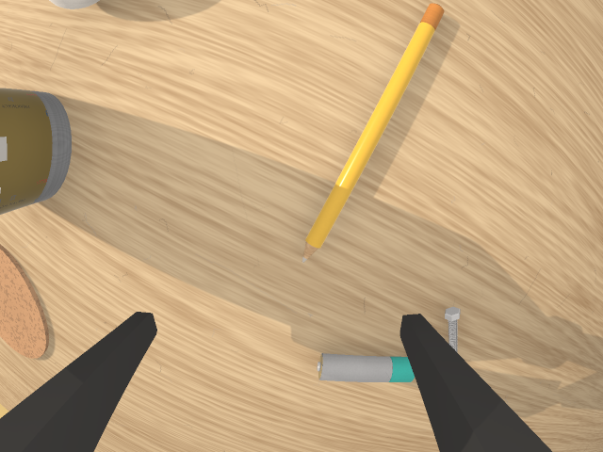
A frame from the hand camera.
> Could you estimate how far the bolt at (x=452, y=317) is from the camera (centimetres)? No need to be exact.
Depth: 13 cm.
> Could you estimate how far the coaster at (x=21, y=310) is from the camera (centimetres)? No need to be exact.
Depth: 15 cm.
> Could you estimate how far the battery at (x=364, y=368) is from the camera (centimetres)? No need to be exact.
Depth: 14 cm.
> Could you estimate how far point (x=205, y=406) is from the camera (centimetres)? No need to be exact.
Depth: 16 cm.
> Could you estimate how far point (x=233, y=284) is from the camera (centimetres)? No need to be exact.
Depth: 14 cm.
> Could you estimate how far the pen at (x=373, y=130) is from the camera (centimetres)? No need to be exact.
Depth: 11 cm.
